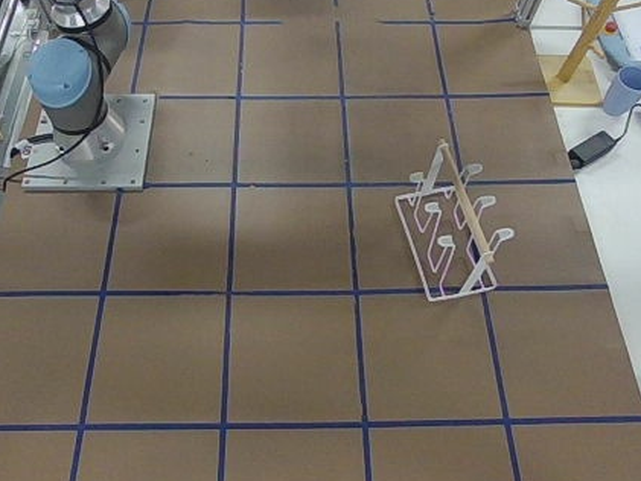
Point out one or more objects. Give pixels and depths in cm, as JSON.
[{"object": "white wire cup rack", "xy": [452, 258], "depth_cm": 108.7}, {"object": "blue cup on desk", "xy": [631, 84], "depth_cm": 130.5}, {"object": "black power adapter", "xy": [580, 154], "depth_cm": 128.0}, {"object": "wooden mug tree stand", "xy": [579, 78], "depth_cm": 140.2}]
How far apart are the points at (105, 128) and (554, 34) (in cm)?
118.3
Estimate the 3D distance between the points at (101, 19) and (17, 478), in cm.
81.9
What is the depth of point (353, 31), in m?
1.403
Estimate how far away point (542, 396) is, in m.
0.963
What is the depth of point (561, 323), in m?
1.027
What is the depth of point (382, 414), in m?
0.951
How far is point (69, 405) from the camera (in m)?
0.961
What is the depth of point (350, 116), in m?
1.268
